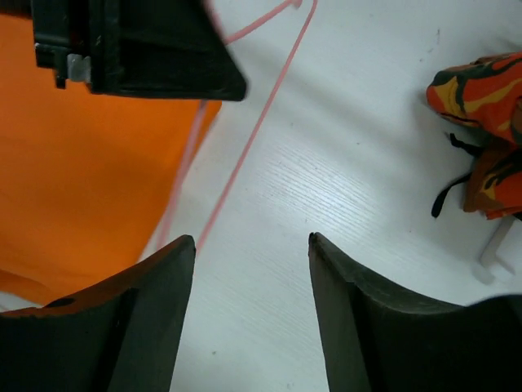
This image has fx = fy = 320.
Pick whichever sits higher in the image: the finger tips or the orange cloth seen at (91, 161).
The orange cloth seen at (91, 161) is higher in the image.

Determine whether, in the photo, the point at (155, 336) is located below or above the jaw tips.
The point at (155, 336) appears below the jaw tips in the photo.

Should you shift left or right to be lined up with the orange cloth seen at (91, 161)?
Left, as far as I can tell.

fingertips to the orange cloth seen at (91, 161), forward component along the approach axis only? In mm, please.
Looks like 185 mm.

